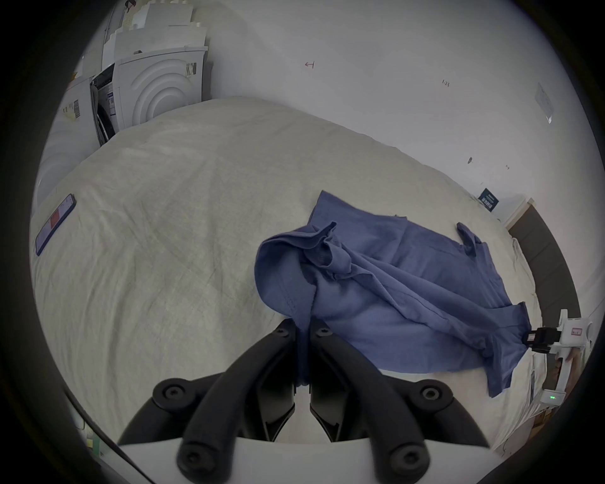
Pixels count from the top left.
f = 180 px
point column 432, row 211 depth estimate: 39.6 centimetres
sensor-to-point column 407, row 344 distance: 16.2 centimetres
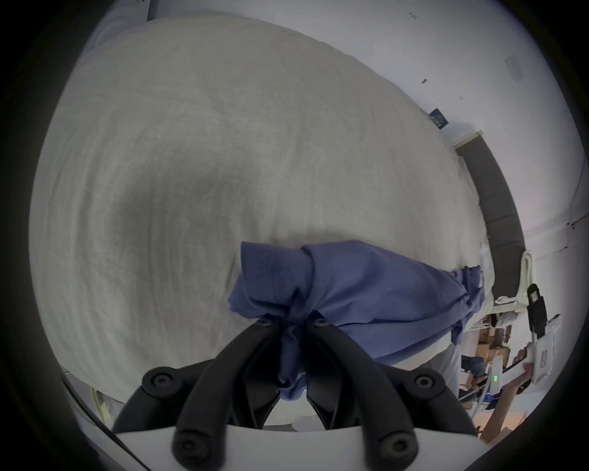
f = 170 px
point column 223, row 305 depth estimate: 9.7 centimetres
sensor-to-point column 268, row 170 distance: 13.3 centimetres
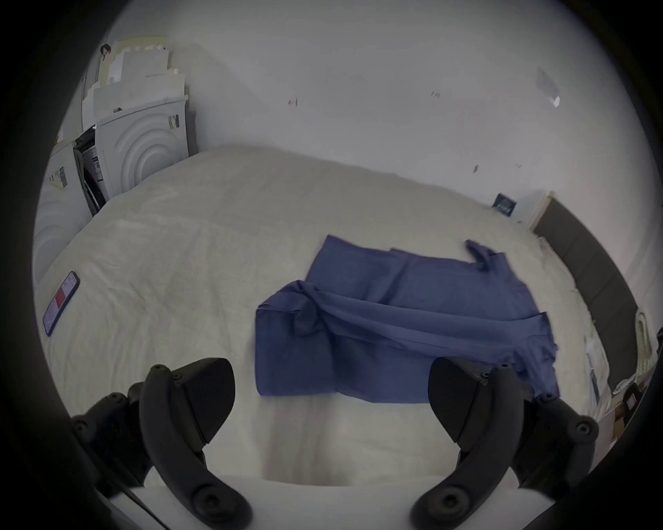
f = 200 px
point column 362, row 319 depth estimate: 23.9 centimetres
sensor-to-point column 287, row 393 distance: 17.7 centimetres
